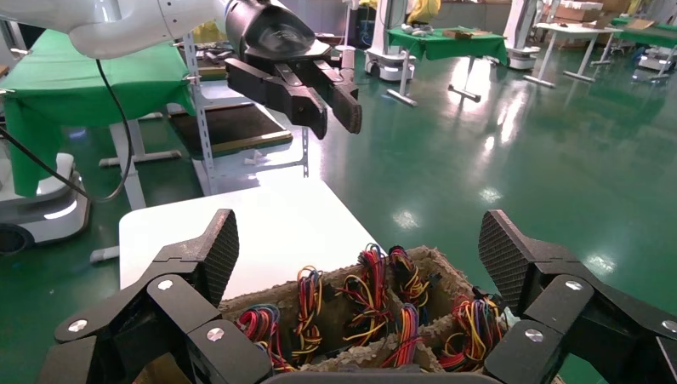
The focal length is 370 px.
The distance from the camera to pixel (460, 338) is 45.0 cm.
The distance from pixel (348, 277) to pixel (460, 338) is 15.5 cm.
The estimated depth of pixel (110, 259) from the camera is 156.8 cm.
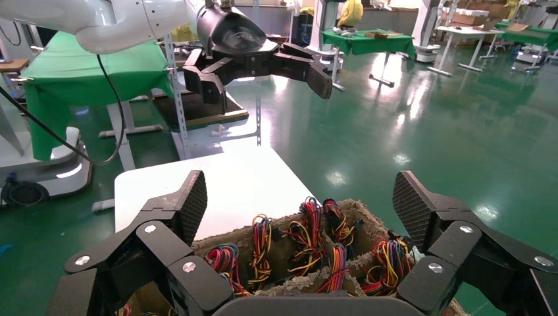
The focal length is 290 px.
The distance from the camera to pixel (380, 259) is 41.9 cm.
The distance from pixel (353, 232) to pixel (359, 289) is 12.1 cm.
The estimated depth of pixel (349, 209) from the camera is 50.6 cm.
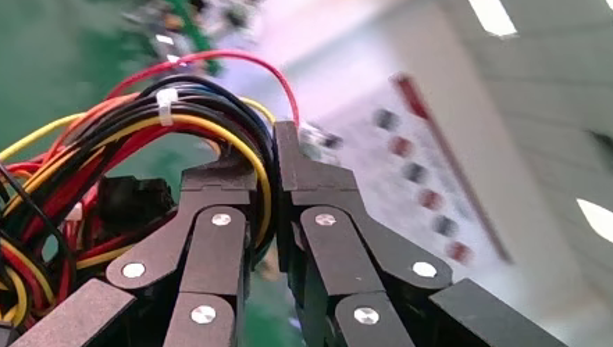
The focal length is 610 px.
The distance from the camera to pixel (414, 138) is 681.2 cm.
The distance from pixel (414, 138) to pixel (523, 285) is 201.3 cm.
The estimated depth of pixel (448, 90) from the camera is 673.7 cm.
